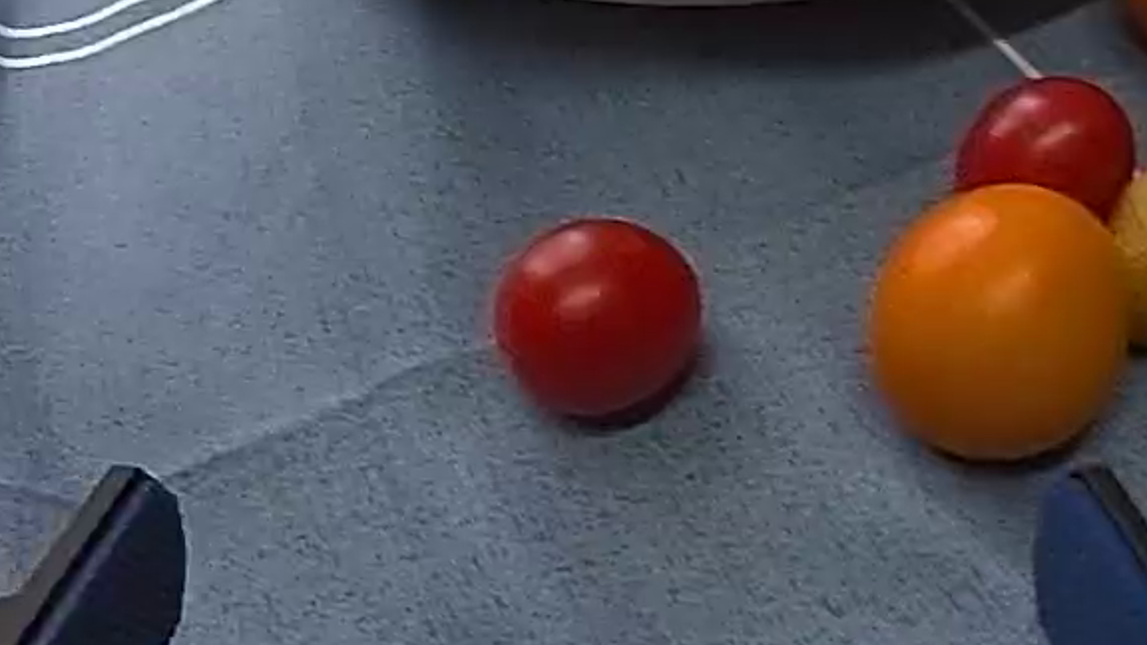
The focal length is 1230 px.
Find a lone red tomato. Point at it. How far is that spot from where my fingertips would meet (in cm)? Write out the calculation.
Where the fingertips would meet: pixel (603, 481), depth ≈ 13.1 cm
Lone red tomato: pixel (600, 319), depth ≈ 17.6 cm
Ahead = object depth − fingertip depth = 17.6 − 13.1 = 4.5 cm
Right of the fingertips ≈ -0.1 cm
Down from the fingertips ≈ -1.2 cm
Distance = √(ahead² + right² + down²) = √(4.5² + (-0.1)² + (-1.2)²) = 4.7 cm
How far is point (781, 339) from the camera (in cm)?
19.0
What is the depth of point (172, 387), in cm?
20.3
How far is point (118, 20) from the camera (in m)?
0.289
